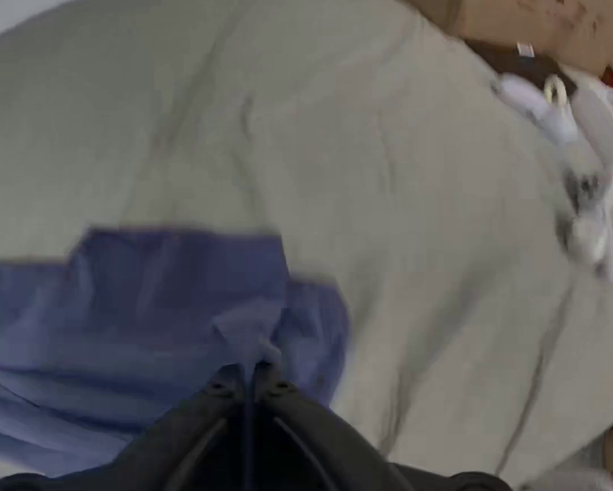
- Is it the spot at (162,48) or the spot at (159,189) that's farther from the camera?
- The spot at (162,48).
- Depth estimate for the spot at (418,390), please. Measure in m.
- 0.198 meters.
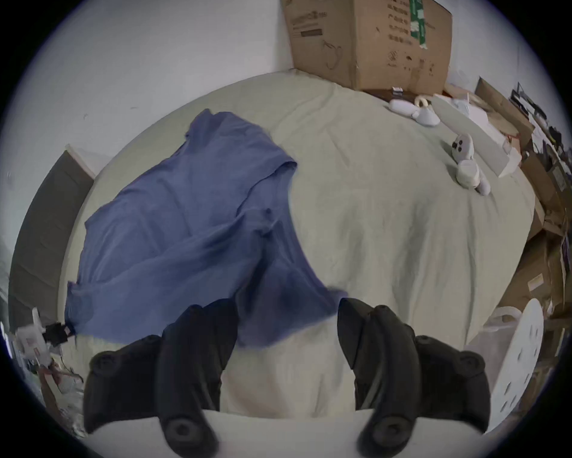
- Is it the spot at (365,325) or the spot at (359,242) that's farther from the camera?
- The spot at (359,242).
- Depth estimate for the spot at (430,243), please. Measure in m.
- 0.144 meters.
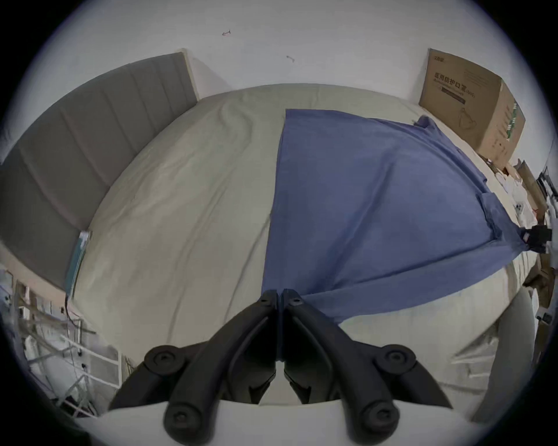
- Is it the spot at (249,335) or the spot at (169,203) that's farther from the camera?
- The spot at (169,203).
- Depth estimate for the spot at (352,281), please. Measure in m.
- 0.143 meters.
